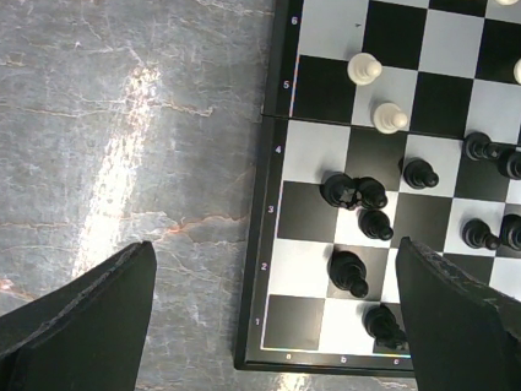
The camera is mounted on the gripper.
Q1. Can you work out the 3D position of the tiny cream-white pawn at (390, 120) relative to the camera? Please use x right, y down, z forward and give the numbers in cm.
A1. (5.6, -3.4, 27.2)

